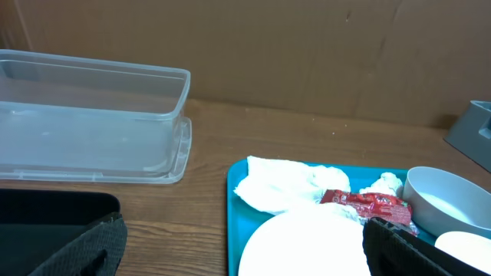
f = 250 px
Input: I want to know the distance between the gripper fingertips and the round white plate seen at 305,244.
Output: 0.212m.
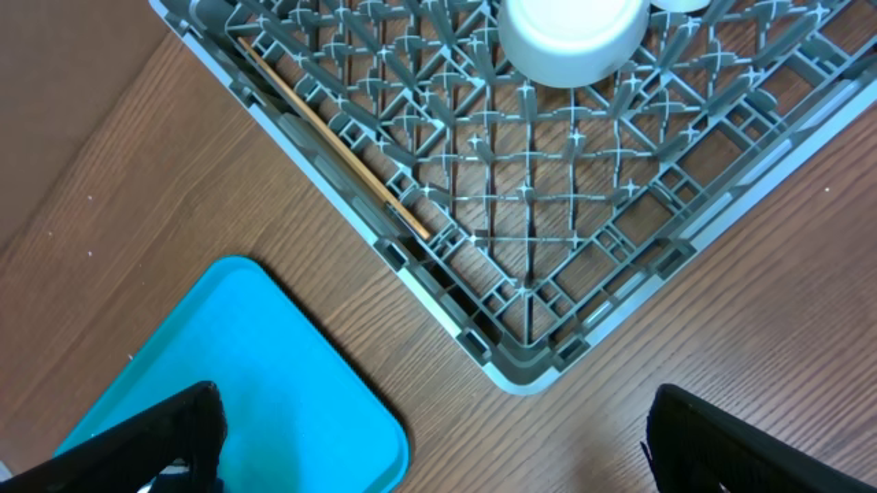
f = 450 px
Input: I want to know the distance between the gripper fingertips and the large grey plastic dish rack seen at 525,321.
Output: 0.318m.
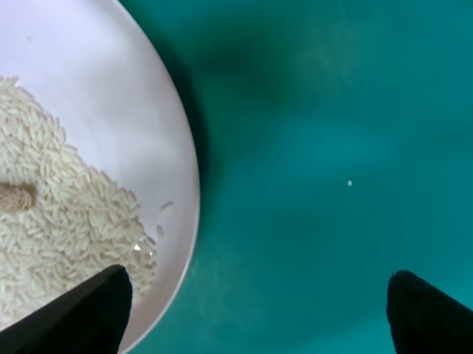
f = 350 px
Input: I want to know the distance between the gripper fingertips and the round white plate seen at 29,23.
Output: 0.126m.
